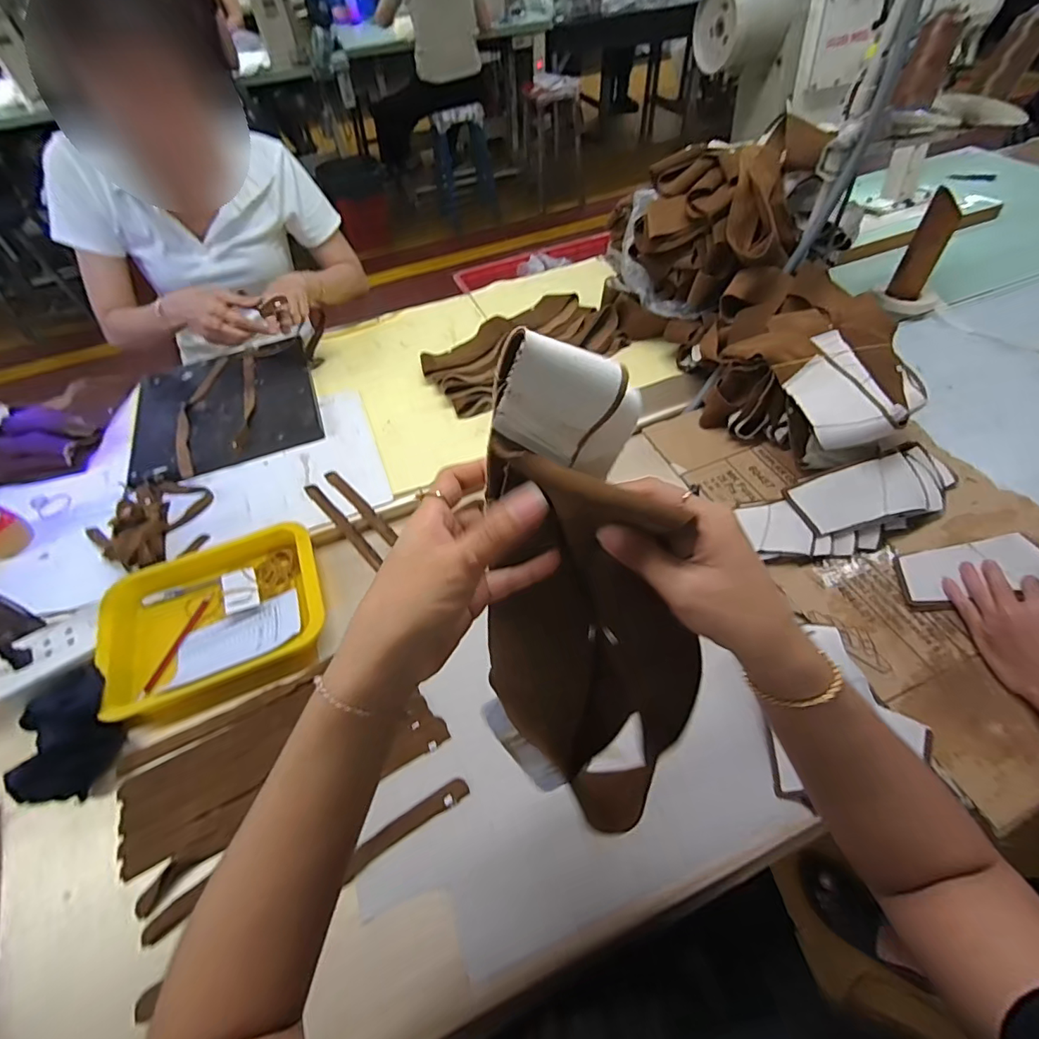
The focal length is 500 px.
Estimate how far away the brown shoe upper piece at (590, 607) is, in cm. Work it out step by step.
Endpoints: (590, 353), (599, 833)
Real size: about 30.7 cm
Size in the image = sqrt((599 - 590)^2 + (833 - 353)^2) = 480 px
Depth = focal length * real size / size in the image = 500 * 30.7 / 480 = 32.0 cm
